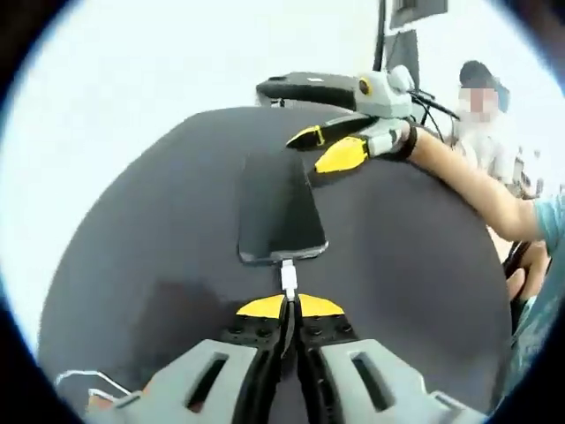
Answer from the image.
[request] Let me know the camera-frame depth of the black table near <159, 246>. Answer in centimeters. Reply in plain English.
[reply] The estimated depth of the black table near <159, 246> from the camera is 16.3 centimeters.
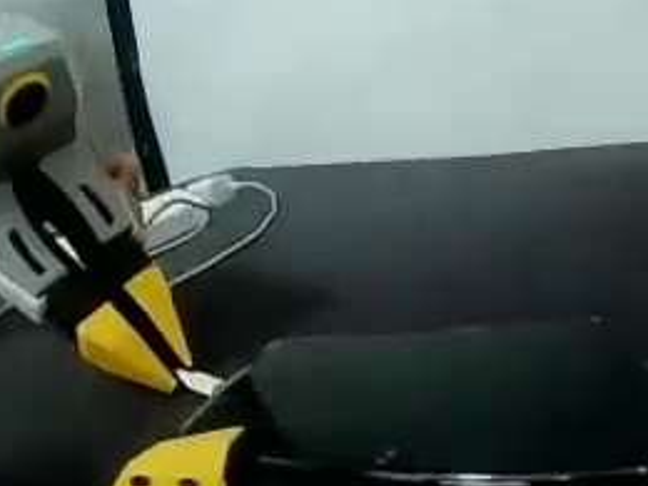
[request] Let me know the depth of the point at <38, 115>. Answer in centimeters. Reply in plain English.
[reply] The estimated depth of the point at <38, 115> from the camera is 20.7 centimeters.
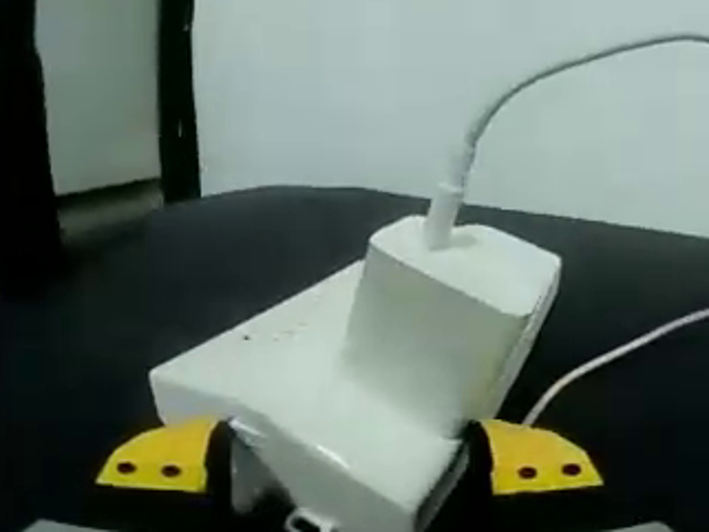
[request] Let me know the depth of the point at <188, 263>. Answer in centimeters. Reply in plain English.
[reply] The estimated depth of the point at <188, 263> from the camera is 34.0 centimeters.
